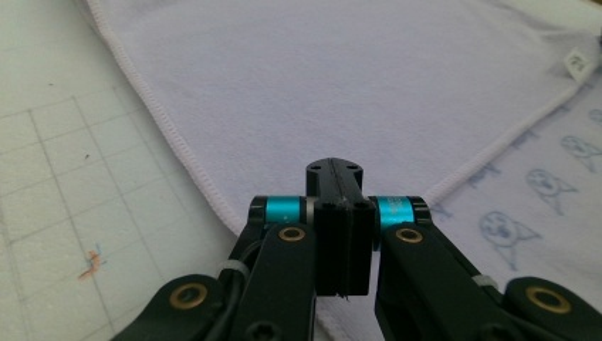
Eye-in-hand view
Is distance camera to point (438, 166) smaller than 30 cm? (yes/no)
Yes
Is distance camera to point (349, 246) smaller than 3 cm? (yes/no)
No
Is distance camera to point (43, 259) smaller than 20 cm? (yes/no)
Yes
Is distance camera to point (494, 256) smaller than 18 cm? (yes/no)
Yes
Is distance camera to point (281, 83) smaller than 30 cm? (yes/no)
Yes
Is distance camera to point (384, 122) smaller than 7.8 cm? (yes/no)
No
